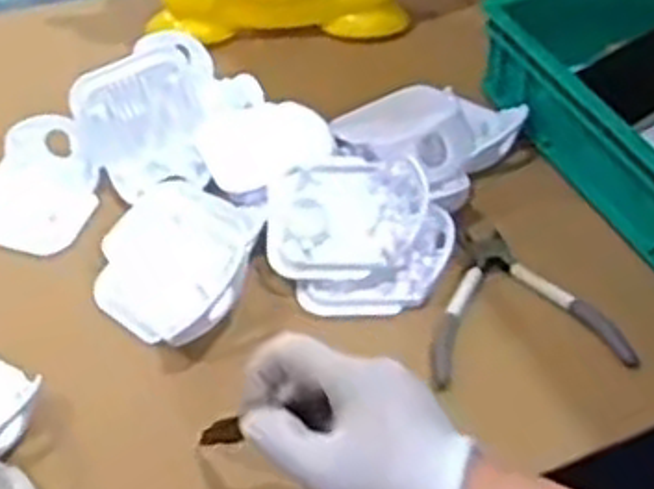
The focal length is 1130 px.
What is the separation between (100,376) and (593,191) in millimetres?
366

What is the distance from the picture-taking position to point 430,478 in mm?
504

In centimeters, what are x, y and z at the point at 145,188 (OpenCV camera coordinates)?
(-12.9, -4.0, 80.0)

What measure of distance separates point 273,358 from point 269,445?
4.2 centimetres

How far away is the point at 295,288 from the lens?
2.433 feet

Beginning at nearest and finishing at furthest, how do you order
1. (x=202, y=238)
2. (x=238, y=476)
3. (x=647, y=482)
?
1. (x=238, y=476)
2. (x=202, y=238)
3. (x=647, y=482)

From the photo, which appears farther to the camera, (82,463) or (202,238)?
(202,238)

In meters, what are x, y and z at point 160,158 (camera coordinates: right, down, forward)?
(-0.121, -0.062, 0.815)

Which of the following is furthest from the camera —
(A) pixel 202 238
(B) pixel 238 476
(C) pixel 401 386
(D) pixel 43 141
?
(D) pixel 43 141

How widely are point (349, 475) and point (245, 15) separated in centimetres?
53.2

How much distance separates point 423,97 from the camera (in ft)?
2.80

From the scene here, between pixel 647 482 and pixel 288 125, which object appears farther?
pixel 647 482

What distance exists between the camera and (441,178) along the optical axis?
0.80 meters

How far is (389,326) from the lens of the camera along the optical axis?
28.46 inches

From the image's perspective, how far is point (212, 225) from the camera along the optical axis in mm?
746

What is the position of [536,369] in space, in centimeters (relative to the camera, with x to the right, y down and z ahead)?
(13.0, 7.8, 70.1)

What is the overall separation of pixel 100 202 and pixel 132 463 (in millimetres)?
225

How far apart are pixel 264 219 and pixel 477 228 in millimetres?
152

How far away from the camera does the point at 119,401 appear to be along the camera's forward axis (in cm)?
67.3

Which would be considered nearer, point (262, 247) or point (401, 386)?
point (401, 386)

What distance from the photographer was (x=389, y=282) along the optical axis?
74.0 centimetres

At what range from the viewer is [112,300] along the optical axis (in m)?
0.72

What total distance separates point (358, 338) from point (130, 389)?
14.8cm
